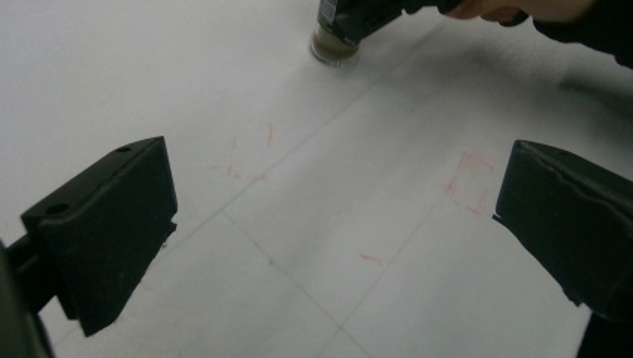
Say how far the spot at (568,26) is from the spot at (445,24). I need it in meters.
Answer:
0.103
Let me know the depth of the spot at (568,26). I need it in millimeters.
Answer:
231
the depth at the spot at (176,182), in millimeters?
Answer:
190
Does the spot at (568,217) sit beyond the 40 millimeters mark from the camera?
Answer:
yes
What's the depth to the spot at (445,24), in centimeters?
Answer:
30.7
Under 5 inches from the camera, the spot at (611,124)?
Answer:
no
